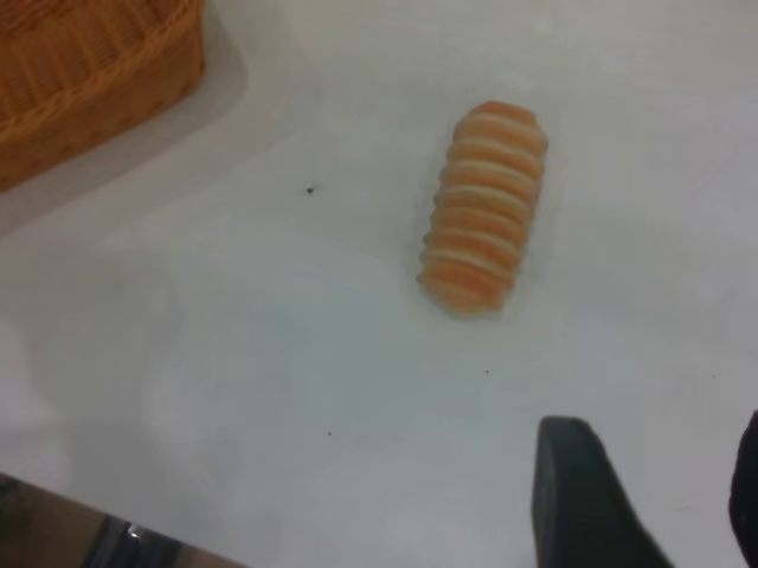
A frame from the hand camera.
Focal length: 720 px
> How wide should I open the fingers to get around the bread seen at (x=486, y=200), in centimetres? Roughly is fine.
6 centimetres.
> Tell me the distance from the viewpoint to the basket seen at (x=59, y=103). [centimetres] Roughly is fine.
47 centimetres.
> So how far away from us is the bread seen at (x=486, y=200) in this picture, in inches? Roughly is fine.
17 inches.
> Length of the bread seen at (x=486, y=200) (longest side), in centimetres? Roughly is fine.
14 centimetres.
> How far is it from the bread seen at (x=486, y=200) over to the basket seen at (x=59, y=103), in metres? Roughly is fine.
0.28 metres.
